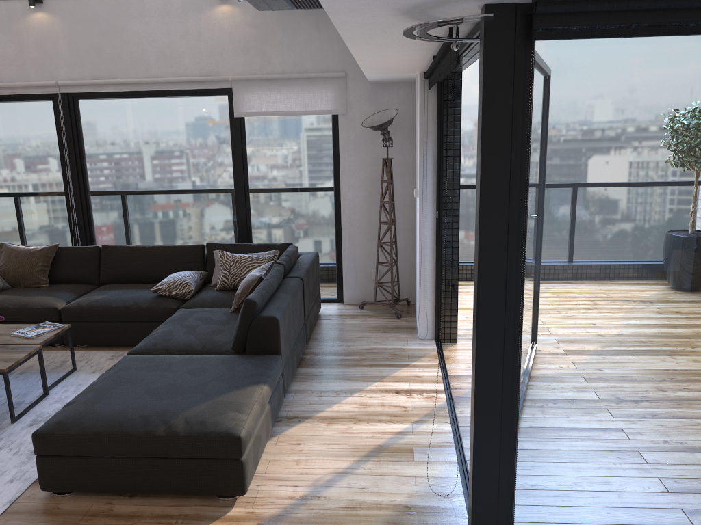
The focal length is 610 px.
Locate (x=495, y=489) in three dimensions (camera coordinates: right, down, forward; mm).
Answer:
(549, 822, 2292)

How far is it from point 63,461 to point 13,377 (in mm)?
1839

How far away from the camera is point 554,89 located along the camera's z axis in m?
1.98

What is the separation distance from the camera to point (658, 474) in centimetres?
227

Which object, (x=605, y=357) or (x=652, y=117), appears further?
(x=605, y=357)

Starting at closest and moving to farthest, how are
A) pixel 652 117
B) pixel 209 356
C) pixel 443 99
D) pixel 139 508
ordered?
pixel 652 117 → pixel 139 508 → pixel 209 356 → pixel 443 99

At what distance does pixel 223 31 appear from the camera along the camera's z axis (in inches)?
212

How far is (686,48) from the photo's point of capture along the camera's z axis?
1924 millimetres

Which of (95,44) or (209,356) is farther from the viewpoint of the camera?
(95,44)

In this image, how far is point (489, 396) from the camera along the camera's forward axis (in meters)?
2.21

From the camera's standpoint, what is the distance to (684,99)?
196 cm

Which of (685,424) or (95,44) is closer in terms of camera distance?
(685,424)

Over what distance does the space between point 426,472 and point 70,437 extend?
1.70 metres

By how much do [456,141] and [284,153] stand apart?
1838 mm

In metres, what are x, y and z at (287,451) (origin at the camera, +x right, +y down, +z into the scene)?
(-0.34, 0.96, 3.25)

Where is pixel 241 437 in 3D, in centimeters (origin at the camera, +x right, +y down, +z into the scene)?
(-49, 75, 275)

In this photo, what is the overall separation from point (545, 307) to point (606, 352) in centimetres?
28

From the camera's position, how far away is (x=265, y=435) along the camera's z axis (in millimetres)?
3206

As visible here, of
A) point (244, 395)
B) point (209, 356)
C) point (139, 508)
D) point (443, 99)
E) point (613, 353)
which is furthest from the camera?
point (443, 99)

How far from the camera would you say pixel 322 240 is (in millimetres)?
5861

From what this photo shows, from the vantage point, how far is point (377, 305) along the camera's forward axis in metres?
5.83

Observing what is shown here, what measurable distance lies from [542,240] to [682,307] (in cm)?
55

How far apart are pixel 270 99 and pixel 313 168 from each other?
0.73 m
